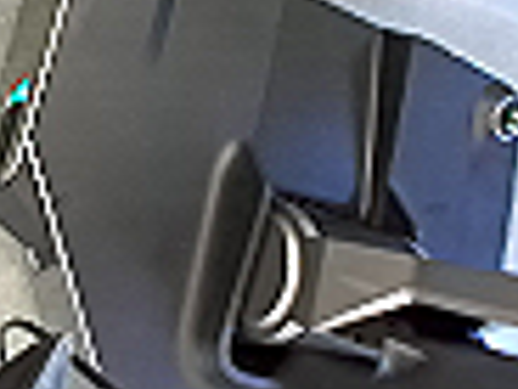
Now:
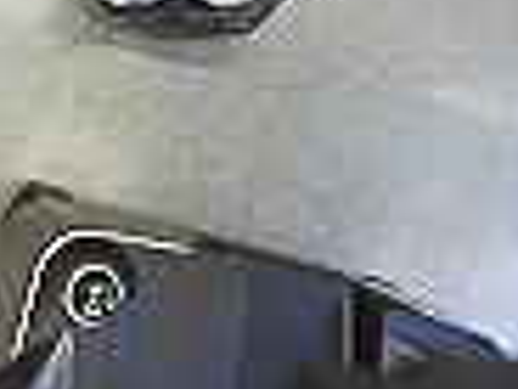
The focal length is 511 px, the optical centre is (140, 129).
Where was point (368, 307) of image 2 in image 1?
[397, 46]
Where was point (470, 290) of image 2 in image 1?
hidden
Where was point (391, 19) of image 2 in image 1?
out of view
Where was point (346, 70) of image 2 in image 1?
out of view
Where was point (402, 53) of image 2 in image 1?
out of view
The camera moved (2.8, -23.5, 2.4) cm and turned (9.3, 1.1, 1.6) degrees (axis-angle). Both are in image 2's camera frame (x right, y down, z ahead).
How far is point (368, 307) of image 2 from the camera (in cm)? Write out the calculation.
Same point in image 1: (397, 46)
Lens distortion: small
Corrected for the turn = (397, 46) rotated by (-9.3, -1.1, -1.6) degrees = (380, 123)
Parallax in y = 123 − 307 = -184 px
Pixels from centre = 123 − 129 = -6 px
Depth = (focal length × move down − pixels from centre × move ahead) ÷ parallax = (511 × (-23.5) − (-6) × 2.4) ÷ (-184) = (-12008.5 − (-14.4)) ÷ (-184) = -11994.1 ÷ (-184) = 65.2 cm
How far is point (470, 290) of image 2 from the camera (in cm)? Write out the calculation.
Same point in image 1: hidden, so can't triangulate
Estimated depth ≈ 111.6 cm
